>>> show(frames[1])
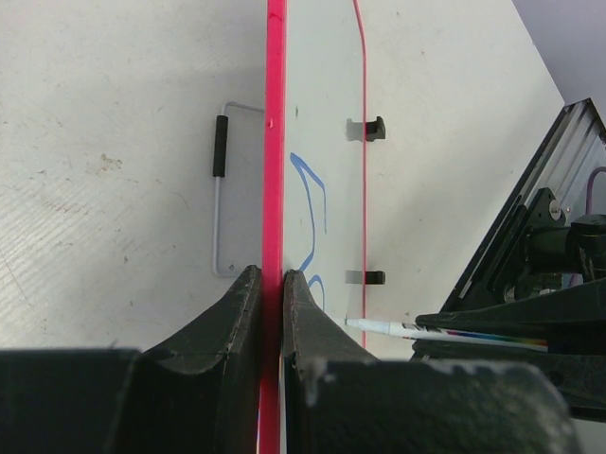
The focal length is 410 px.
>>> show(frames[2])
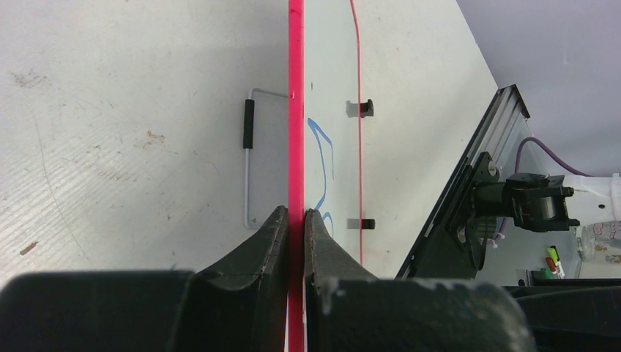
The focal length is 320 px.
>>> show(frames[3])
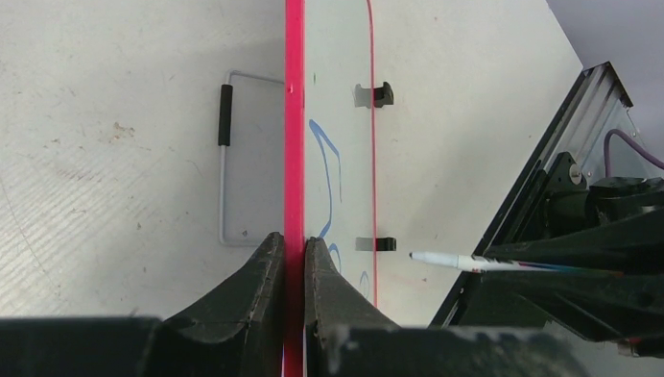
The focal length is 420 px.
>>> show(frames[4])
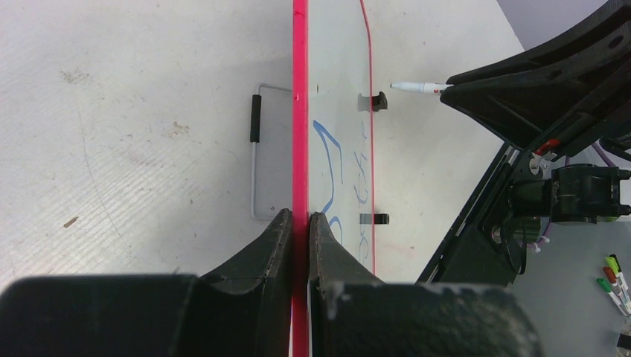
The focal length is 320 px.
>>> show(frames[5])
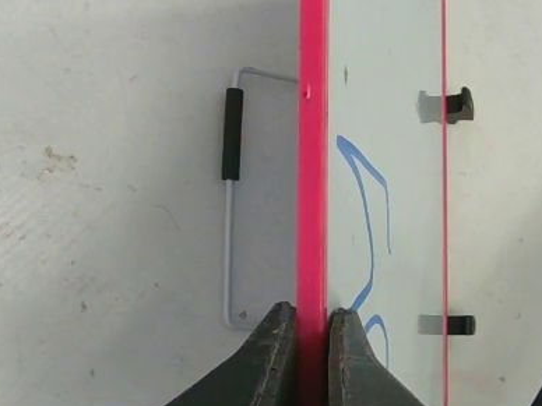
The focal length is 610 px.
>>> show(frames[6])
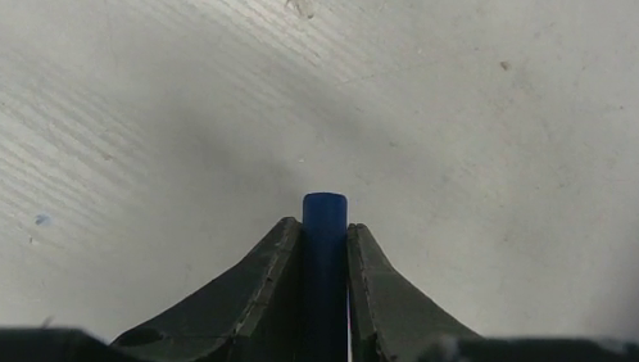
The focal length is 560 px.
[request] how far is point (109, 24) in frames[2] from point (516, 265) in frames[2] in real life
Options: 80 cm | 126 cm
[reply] 80 cm
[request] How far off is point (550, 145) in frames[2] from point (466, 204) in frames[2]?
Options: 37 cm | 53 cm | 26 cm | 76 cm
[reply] 37 cm
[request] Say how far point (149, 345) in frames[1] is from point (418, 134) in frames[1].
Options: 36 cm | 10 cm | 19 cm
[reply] 36 cm
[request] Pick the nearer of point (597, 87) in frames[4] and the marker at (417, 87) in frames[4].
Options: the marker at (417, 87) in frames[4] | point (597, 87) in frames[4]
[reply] point (597, 87) in frames[4]
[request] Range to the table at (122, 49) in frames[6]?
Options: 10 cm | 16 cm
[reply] 16 cm
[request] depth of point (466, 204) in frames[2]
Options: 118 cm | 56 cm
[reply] 56 cm
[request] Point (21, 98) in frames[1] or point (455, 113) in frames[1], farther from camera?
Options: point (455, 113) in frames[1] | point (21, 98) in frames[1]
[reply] point (455, 113) in frames[1]
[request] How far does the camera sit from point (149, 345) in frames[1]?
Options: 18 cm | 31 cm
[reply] 31 cm
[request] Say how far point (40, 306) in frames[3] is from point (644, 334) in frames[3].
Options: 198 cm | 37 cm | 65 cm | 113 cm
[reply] 37 cm
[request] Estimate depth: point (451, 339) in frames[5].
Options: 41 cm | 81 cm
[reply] 41 cm
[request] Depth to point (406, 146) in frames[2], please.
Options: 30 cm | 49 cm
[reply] 49 cm
